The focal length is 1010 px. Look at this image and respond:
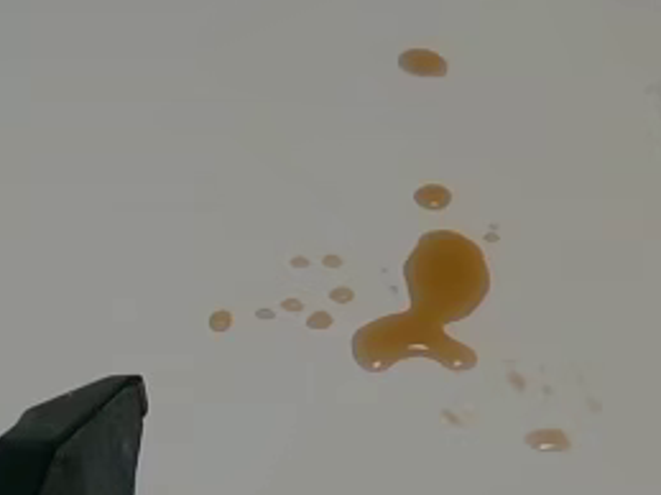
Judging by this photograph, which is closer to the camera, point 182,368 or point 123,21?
point 182,368

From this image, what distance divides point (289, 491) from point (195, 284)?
58 millimetres

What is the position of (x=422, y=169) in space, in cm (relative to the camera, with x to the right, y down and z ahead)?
(2.4, -1.9, 26.3)

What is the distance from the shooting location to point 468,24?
0.319m

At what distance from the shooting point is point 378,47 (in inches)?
12.01

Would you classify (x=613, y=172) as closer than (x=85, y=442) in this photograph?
No

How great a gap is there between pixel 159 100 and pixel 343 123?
0.049 metres

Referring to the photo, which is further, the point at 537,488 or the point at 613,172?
the point at 613,172

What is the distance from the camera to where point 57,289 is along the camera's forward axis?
220 millimetres

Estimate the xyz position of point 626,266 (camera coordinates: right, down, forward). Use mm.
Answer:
(71, 5, 241)

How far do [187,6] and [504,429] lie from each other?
0.175 meters

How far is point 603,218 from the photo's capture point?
25.4cm

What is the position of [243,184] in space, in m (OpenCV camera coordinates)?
(-0.021, -0.015, 0.252)

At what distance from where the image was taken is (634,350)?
0.220 metres

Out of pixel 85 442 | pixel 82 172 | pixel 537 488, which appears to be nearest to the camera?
pixel 85 442

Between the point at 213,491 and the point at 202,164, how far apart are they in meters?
0.098

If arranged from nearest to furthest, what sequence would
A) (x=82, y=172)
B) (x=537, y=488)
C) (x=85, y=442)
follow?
1. (x=85, y=442)
2. (x=537, y=488)
3. (x=82, y=172)

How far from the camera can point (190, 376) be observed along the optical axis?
20.4cm

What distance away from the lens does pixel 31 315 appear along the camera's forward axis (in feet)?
0.699

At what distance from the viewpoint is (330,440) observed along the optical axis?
195 mm

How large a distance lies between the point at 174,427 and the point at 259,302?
0.126 feet

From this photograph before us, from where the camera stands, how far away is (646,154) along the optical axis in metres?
0.276

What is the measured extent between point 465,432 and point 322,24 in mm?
156
